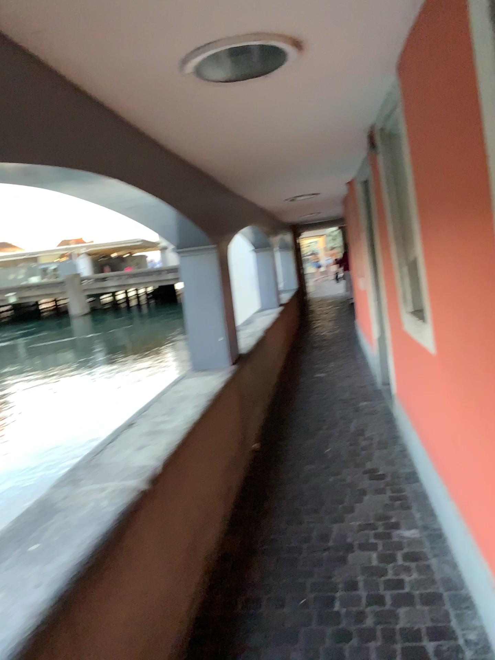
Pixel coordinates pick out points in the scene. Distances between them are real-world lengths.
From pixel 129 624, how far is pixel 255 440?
250 centimetres

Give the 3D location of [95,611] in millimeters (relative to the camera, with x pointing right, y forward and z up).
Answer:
(-413, 1504, -788)

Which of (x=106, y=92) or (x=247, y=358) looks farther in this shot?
(x=247, y=358)

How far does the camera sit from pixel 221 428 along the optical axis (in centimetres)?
336

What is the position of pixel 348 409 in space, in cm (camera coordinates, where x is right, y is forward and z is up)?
(85, 462, -73)

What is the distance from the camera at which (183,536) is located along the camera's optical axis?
2.35 metres

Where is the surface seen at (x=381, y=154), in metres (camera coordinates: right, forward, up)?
(0.63, 2.57, 0.79)

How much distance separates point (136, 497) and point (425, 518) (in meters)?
1.48

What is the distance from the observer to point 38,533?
5.50ft

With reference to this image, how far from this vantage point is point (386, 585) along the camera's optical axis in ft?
7.37

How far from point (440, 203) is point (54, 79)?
1.20 metres

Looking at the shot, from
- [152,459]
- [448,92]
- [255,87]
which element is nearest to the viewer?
[448,92]

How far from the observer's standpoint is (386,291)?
3158mm

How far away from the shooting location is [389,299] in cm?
312

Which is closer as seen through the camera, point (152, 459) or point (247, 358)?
point (152, 459)

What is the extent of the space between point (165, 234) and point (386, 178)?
1.42 meters

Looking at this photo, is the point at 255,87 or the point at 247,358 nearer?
the point at 255,87

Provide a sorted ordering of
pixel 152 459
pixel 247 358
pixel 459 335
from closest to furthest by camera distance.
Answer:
pixel 459 335, pixel 152 459, pixel 247 358

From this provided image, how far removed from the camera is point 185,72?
5.79 ft

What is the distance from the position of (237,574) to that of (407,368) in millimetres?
1289

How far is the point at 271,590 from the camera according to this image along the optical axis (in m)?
2.32

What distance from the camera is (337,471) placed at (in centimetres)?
342

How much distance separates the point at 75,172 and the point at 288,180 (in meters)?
2.82
